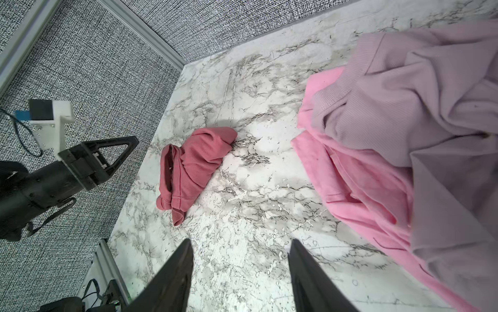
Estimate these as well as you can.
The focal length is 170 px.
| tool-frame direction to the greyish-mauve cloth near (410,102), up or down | up |
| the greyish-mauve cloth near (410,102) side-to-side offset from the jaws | right 15.1 cm |
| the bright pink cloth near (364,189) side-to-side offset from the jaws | right 13.4 cm |
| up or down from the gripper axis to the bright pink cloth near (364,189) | down |
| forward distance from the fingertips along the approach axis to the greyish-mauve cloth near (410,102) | 9.2 cm |
